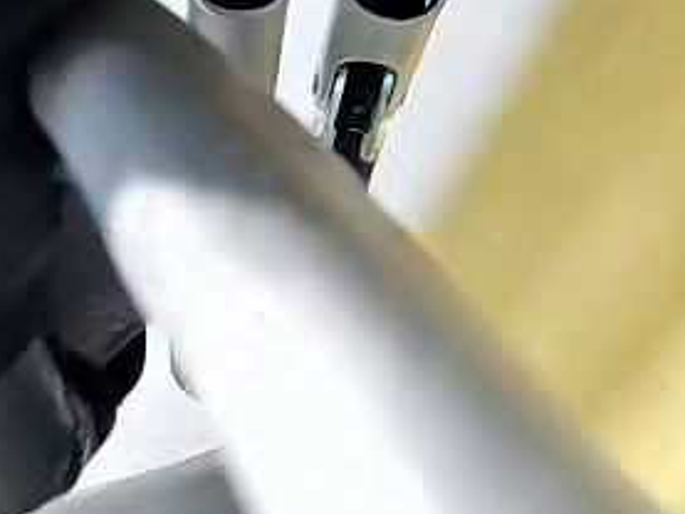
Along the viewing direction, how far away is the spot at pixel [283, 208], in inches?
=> 1.9 in
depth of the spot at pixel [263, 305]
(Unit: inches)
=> 1.9 in
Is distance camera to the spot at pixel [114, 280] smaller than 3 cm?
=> nope
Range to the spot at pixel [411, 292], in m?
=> 0.053 m
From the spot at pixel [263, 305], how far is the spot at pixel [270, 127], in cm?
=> 1.3 cm
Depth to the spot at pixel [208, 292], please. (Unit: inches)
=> 1.9 in
